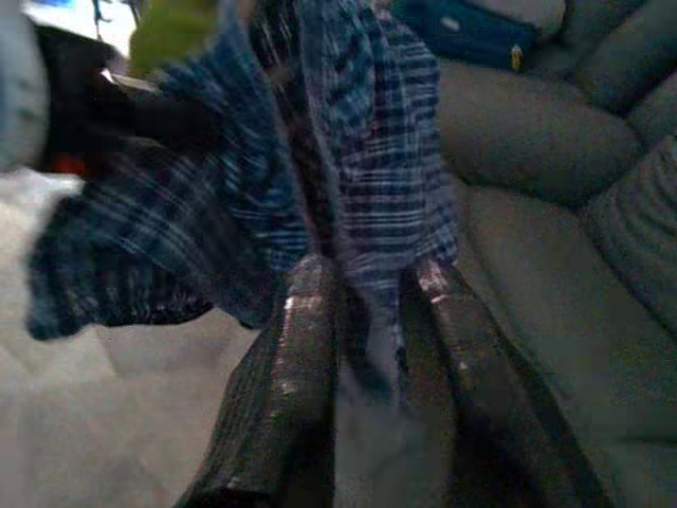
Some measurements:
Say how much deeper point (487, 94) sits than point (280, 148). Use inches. about 25.6 inches
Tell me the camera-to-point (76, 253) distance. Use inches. about 8.3 inches
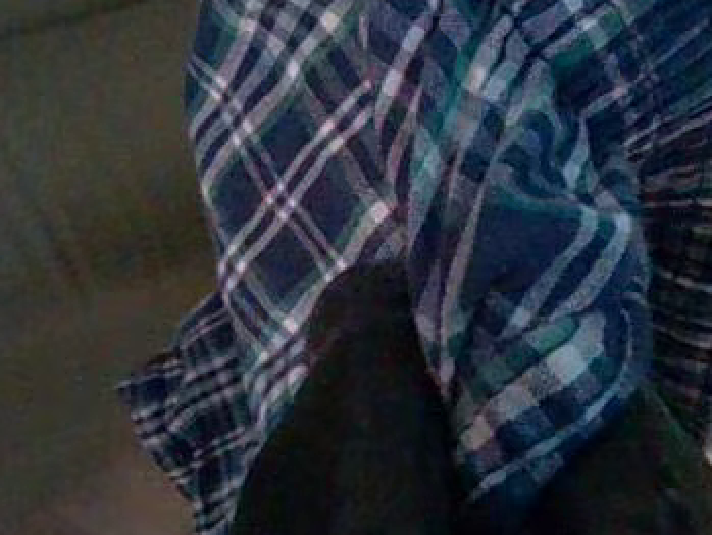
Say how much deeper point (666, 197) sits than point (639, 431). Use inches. about 1.3 inches
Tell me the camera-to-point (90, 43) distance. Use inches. about 21.9 inches
